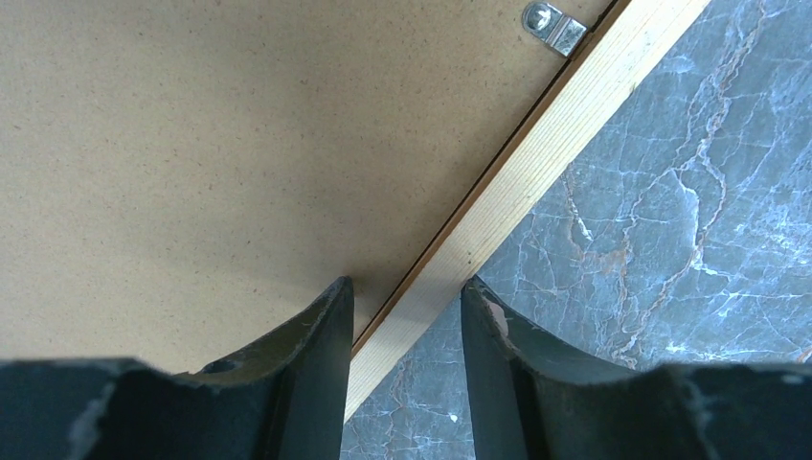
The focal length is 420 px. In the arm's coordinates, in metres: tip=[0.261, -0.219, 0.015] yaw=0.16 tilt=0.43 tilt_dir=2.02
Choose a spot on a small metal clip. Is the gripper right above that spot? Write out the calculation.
Small metal clip: pixel (553, 28)
Where the gripper would land: (407, 282)
Gap right in the picture ≈ 0.039 m
Gap up in the picture ≈ 0.083 m
Picture right, in the arm's axes = (cos(yaw), sin(yaw)) = (cos(0.16), sin(0.16)) = (0.987, 0.159)
Picture up, in the arm's axes = (-sin(yaw), cos(yaw)) = (-0.159, 0.987)
Move = gap right · picture right + gap up · picture up = 0.039 · (0.987, 0.159) + 0.083 · (-0.159, 0.987) = (0.025, 0.088) m
Goal = tip + move = (0.261, -0.219) + (0.025, 0.088) = (0.286, -0.131) m
Length of the move = √(0.025² + 0.088²) = 0.091 m
Lined up (within 0.02 m)? 0.091 ≥ 0.02, so no
